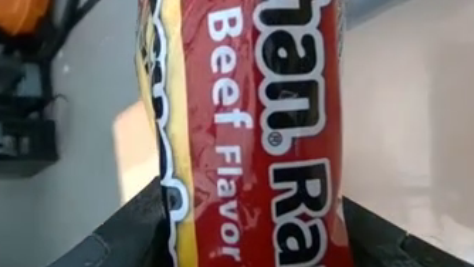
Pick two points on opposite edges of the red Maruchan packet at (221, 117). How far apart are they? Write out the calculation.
True size ~ 2.8 cm
Opposite edges: (155, 121), (341, 112)
Size in pixels = sqrt((341 - 155)**2 + (121 - 112)**2) = 186 px
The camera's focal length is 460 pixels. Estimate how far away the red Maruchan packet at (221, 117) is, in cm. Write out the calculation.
Distance from the camera = focal length * true size / size in pixels = 460 * 2.8 / 186 = 6.9 cm
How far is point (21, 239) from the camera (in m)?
2.670
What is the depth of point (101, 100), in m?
2.104
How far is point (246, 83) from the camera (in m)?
0.064
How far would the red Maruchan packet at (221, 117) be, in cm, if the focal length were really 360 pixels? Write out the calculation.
Distance from the camera = focal length * true size / size in pixels = 360 * 2.8 / 186 = 5.4 cm
